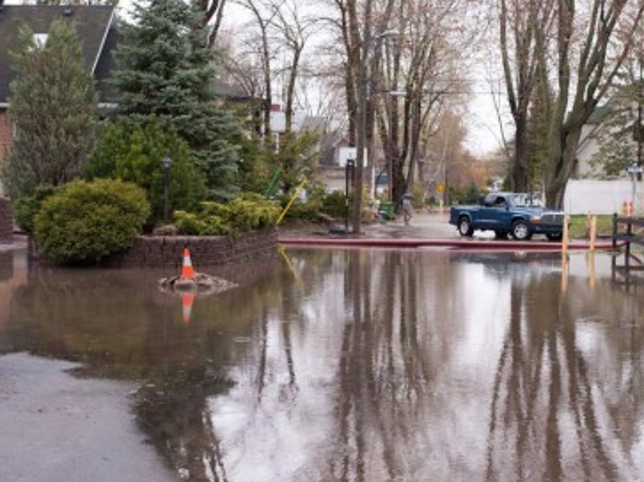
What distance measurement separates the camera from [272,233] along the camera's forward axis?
27145mm

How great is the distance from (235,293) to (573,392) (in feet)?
28.0

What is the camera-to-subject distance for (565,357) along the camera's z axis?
35.7 ft

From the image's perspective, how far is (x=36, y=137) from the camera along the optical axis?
1055 inches

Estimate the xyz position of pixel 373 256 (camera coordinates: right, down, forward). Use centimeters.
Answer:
(134, 39, 2767)

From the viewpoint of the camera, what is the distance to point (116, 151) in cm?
2313

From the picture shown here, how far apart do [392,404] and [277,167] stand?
30.6 m

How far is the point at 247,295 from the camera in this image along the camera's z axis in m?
16.5

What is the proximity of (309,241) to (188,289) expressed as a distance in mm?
16149

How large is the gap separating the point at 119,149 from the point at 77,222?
10.5ft

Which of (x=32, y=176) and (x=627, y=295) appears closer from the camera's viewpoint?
(x=627, y=295)

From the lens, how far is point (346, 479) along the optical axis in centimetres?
621

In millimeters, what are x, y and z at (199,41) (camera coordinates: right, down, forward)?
(-3094, -5064, 27382)

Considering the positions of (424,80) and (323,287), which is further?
(424,80)

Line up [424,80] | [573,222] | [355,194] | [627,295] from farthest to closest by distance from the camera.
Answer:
[424,80], [573,222], [355,194], [627,295]

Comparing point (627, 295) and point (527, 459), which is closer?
point (527, 459)

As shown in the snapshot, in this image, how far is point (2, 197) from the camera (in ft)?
92.8

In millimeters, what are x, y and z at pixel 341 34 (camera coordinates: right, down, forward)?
(910, -9534, 49340)

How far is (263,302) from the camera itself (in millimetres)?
15565

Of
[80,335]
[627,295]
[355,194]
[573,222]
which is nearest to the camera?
[80,335]

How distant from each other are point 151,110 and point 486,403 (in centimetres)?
1963

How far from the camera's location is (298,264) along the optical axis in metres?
23.7

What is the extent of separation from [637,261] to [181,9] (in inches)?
512
